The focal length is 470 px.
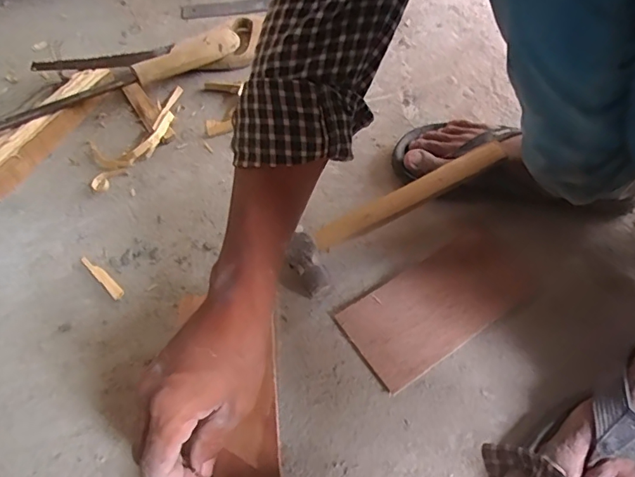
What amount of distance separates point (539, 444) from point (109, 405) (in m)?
0.37

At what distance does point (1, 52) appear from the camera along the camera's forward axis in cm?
74.3

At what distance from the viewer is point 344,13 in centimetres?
30.9

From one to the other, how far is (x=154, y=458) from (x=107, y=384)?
0.531ft

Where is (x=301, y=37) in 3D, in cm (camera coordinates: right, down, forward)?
(-1.0, -13.4, 31.3)

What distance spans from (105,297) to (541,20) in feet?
1.47

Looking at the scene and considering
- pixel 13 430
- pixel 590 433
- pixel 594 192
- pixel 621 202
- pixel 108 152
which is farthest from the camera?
pixel 108 152

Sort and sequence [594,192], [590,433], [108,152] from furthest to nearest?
[108,152]
[594,192]
[590,433]

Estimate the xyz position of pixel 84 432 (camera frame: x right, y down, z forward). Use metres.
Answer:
(-0.204, 0.170, 0.411)

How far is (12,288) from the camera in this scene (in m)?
0.49

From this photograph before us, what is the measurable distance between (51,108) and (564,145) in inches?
23.03

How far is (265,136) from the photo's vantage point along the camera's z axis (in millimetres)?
328

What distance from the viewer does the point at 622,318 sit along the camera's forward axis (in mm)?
474

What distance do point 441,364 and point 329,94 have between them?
272mm

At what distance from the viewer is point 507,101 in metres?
0.65

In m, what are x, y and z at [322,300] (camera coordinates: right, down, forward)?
(0.005, 0.063, 0.476)

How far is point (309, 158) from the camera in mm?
335

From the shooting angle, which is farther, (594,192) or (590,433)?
(594,192)

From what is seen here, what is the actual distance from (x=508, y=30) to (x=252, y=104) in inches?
7.30

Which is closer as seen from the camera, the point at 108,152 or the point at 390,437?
the point at 390,437

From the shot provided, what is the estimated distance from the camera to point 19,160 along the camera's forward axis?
1.816 ft

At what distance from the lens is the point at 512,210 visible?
0.54 m

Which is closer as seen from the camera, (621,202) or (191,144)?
(621,202)
